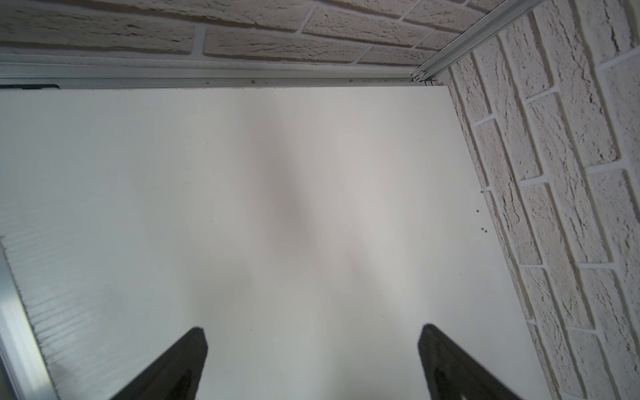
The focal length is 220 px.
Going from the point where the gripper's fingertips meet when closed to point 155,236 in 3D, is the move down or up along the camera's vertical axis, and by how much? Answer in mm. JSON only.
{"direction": "up", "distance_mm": 26}

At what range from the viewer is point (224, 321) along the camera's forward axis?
19.2 centimetres

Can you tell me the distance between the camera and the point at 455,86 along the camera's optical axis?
0.518 metres

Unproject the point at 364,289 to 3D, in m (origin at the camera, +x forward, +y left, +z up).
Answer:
(0.278, -0.060, -0.099)

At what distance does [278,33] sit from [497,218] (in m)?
0.575

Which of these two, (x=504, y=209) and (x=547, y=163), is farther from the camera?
(x=504, y=209)

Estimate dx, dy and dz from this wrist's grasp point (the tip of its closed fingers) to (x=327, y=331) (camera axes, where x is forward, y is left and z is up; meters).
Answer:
(0.147, -0.012, -0.078)

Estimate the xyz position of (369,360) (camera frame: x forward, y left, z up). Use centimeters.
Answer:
(26.3, -6.3, -17.3)

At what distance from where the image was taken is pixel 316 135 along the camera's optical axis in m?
0.285

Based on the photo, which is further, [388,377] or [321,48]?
[321,48]

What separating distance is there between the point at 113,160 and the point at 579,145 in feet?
2.228

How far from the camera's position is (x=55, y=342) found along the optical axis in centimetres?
14.2

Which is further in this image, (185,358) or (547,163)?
(547,163)

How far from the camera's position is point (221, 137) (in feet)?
0.729

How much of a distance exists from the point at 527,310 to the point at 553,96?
43.7cm

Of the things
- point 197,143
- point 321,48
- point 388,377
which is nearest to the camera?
point 197,143

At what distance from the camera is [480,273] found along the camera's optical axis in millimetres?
443

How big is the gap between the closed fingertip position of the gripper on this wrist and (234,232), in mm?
140

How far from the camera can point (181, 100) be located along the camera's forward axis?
21.1 cm

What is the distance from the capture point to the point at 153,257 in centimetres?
17.6

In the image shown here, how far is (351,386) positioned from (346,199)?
198mm

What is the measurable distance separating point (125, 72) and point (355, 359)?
1.241ft

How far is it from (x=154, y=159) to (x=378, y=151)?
0.918ft

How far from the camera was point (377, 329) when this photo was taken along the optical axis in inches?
10.93

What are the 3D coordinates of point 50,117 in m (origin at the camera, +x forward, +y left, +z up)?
(0.162, 0.192, 0.059)

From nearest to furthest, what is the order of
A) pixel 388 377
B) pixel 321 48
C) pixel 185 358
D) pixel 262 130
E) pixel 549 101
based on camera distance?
1. pixel 185 358
2. pixel 262 130
3. pixel 388 377
4. pixel 321 48
5. pixel 549 101

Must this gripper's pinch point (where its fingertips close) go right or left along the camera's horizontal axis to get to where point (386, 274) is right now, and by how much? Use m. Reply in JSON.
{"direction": "right", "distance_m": 0.095}
